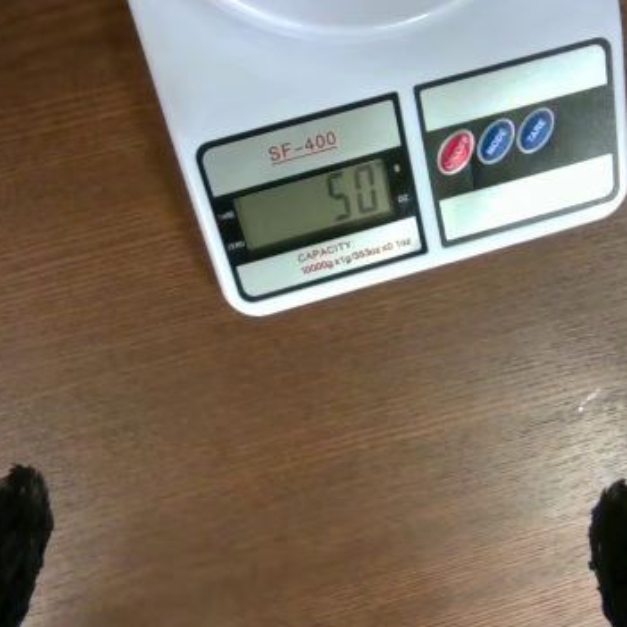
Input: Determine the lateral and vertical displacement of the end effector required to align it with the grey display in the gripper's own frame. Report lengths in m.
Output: Left 0.002 metres, up 0.018 metres
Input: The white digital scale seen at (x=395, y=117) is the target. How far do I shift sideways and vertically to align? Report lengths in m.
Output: Right 0.021 metres, up 0.045 metres
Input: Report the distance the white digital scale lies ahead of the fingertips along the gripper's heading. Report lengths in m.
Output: Approximately 0.127 metres
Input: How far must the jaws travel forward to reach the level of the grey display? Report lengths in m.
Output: Approximately 0.121 metres
